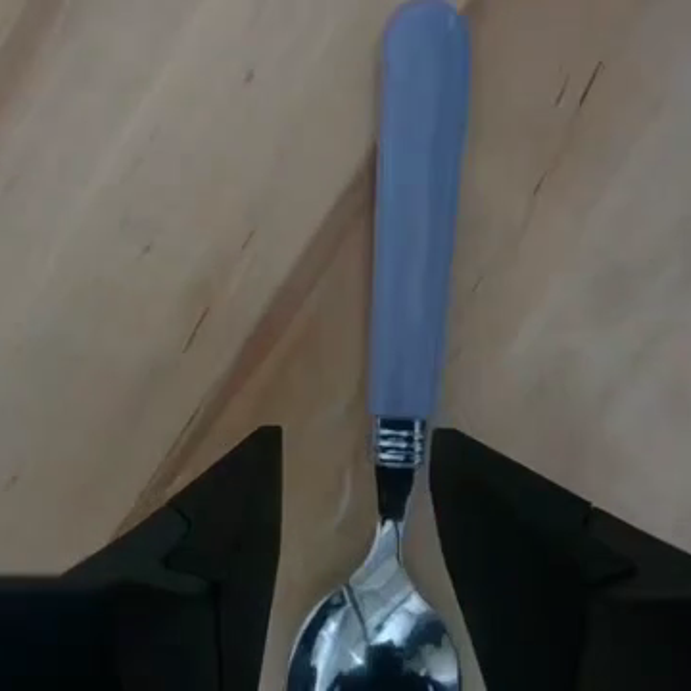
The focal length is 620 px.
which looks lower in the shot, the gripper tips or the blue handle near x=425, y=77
The gripper tips.
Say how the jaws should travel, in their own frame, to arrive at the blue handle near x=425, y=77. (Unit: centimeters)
Right by 1.2 cm / up by 6.4 cm / forward by 3.2 cm.
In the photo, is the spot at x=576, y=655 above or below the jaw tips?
Below.
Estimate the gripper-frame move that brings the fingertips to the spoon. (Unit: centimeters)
Right by 0.3 cm / down by 4.0 cm / back by 0.2 cm.
